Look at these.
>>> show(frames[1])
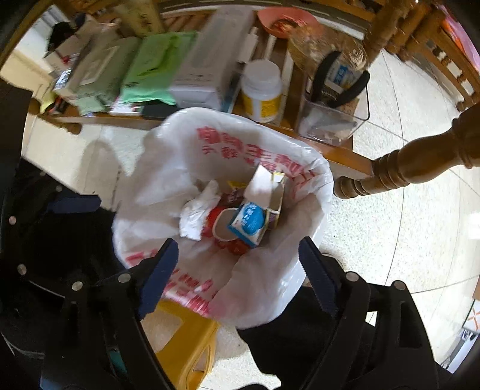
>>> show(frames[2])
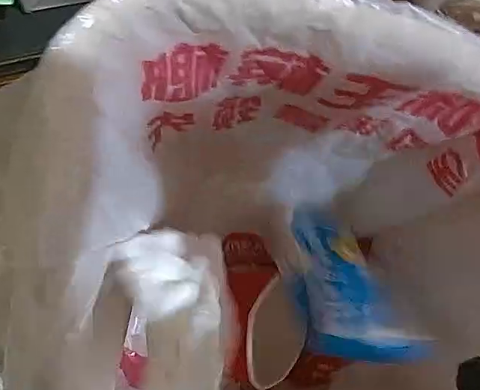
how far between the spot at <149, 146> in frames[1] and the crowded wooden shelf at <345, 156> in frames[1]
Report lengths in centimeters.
27 cm
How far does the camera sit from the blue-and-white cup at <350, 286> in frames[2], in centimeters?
26 cm
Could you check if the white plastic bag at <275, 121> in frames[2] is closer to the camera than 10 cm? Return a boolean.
false
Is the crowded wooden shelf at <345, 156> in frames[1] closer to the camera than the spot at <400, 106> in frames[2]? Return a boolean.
false
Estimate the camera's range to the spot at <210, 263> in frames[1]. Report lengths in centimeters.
29 cm
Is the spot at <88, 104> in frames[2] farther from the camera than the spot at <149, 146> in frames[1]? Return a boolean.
false
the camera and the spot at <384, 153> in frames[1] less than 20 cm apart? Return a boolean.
false
